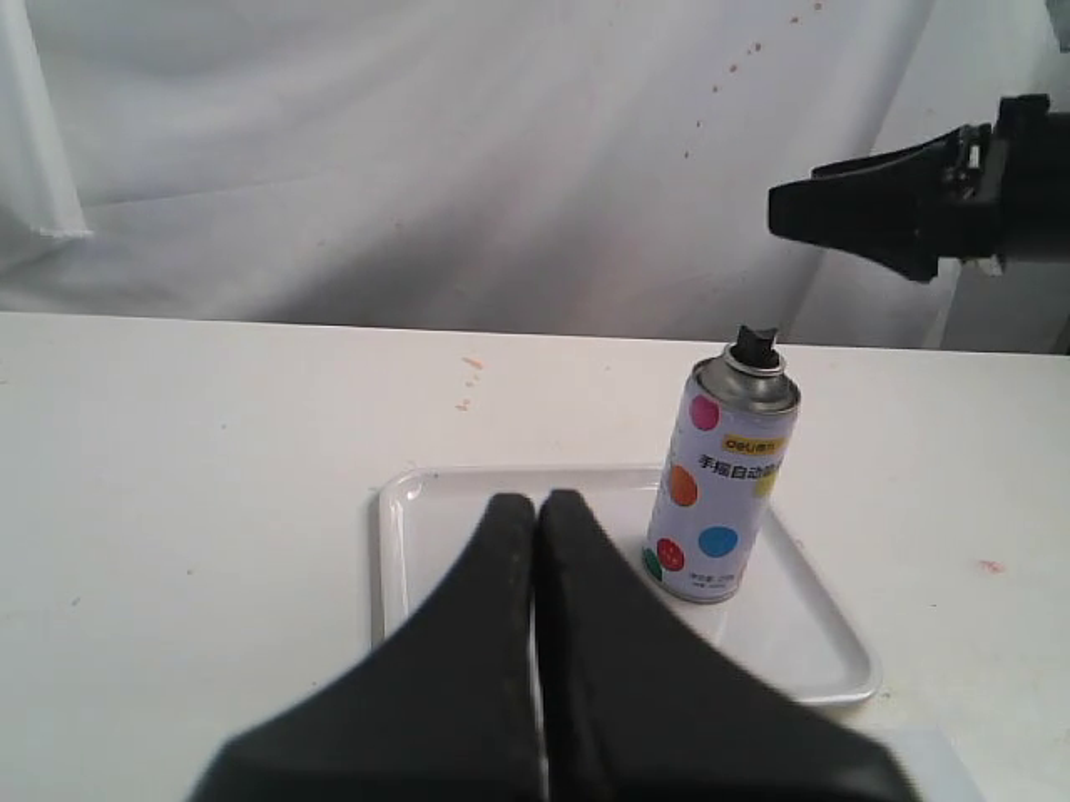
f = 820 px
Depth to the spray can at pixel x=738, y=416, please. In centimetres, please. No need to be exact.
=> 43 centimetres or so.
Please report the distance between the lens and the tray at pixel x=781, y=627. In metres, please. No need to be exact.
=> Maybe 0.48 metres.
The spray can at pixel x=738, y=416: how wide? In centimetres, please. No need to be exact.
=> I'd put it at 6 centimetres.
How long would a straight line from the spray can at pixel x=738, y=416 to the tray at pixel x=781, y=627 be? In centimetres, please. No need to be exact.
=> Somewhere around 14 centimetres.
